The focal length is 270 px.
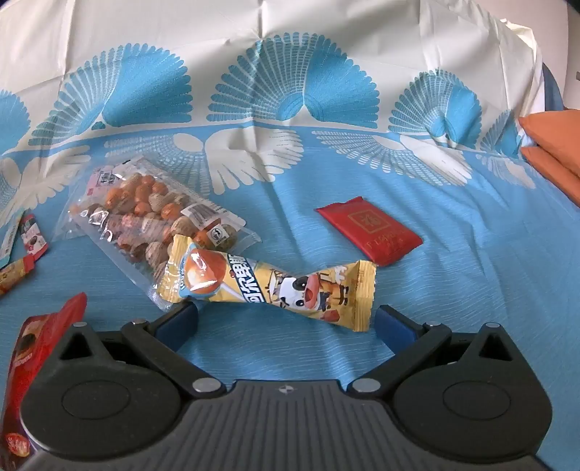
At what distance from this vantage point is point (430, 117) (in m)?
0.425

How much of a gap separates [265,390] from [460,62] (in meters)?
0.650

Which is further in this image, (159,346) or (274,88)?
(274,88)

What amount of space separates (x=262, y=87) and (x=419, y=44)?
12.86 inches

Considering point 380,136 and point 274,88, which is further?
point 380,136

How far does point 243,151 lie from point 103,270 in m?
0.213

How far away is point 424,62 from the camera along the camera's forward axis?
0.381m

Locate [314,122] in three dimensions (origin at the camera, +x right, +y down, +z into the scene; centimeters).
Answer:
(4.0, -18.1, 38.0)

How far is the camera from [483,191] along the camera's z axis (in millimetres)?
308

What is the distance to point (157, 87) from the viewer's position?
294 millimetres

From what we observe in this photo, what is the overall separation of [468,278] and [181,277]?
0.203 m

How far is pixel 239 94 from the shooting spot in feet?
1.107

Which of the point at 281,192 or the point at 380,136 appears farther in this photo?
the point at 380,136

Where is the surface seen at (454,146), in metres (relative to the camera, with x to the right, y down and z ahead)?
(0.326, -0.188, 0.435)

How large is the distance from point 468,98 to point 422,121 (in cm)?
15.4

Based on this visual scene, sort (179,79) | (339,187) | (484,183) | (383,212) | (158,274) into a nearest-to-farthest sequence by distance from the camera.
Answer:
(158,274)
(383,212)
(339,187)
(179,79)
(484,183)

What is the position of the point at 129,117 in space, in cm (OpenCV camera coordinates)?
(-21.3, -16.9, 29.5)

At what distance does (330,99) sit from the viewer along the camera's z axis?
0.377m

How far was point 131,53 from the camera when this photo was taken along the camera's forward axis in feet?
0.898

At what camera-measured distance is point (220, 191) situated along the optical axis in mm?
244

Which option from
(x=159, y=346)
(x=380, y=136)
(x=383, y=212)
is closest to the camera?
(x=159, y=346)

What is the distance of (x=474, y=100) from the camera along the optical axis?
0.424 metres

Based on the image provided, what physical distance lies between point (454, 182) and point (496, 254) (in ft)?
0.478
